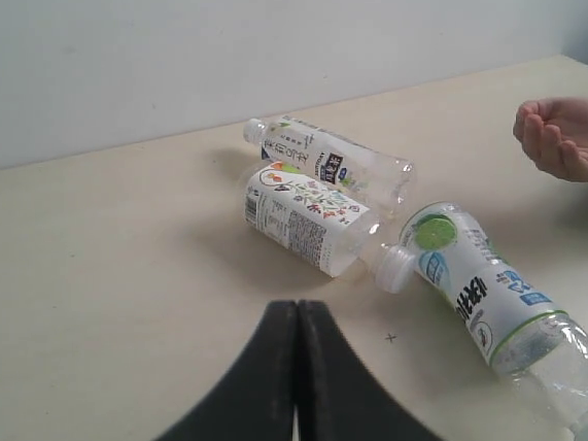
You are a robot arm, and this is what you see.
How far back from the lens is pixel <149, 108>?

Around 614 millimeters

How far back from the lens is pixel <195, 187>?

Around 571 millimeters

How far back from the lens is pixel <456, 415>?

Around 375 millimeters

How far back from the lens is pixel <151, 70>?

Around 585 millimeters

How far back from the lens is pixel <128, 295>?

Around 445 millimeters

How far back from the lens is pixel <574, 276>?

Around 493 millimeters

